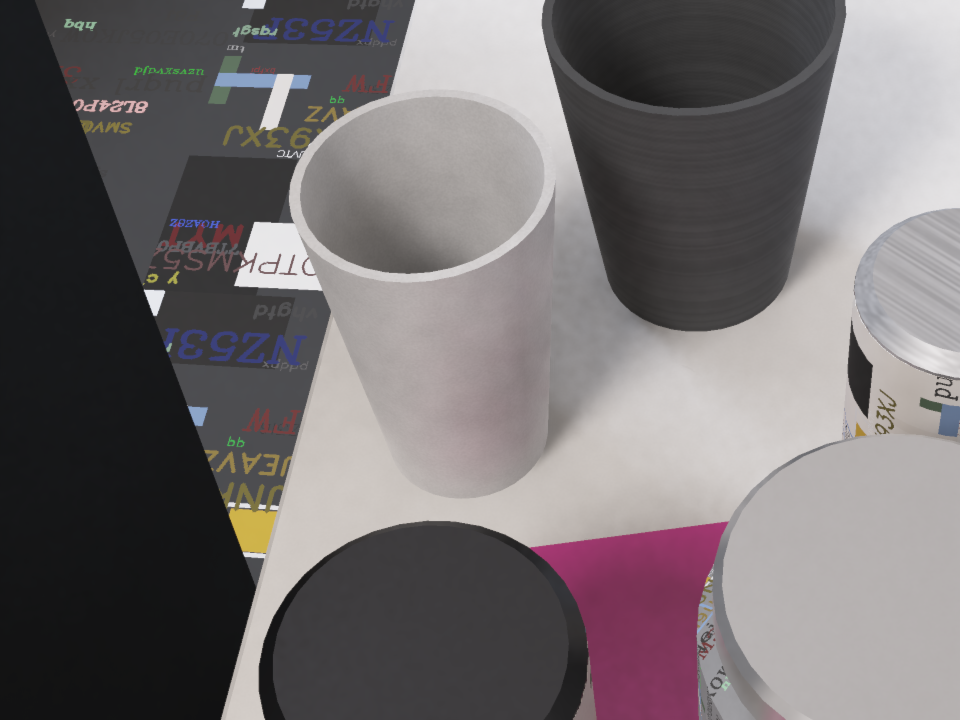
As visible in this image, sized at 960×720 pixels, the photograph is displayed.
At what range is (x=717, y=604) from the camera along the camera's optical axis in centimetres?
36.5

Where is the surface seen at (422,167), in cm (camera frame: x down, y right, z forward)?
(-5.6, -1.7, 53.0)

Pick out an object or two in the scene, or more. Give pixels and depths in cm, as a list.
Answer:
- cup (450, 327): 48.7 cm

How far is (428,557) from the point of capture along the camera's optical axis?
417 mm

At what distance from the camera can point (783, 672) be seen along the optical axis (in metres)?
0.35

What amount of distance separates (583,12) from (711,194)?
7.3 cm

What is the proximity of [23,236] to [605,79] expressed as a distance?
33.6 cm

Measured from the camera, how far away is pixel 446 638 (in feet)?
1.32

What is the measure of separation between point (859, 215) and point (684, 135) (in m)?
0.13

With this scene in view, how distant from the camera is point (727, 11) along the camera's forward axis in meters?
0.57

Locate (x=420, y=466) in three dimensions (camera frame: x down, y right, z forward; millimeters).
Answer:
(32, -18, 553)

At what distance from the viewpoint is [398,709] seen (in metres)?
0.39

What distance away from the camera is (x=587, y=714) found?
406 millimetres

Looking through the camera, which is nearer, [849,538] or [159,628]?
[849,538]

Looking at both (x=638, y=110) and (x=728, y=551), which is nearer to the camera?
(x=728, y=551)

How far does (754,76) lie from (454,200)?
11.6 centimetres

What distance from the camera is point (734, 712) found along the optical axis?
368 millimetres

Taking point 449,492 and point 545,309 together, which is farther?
point 449,492
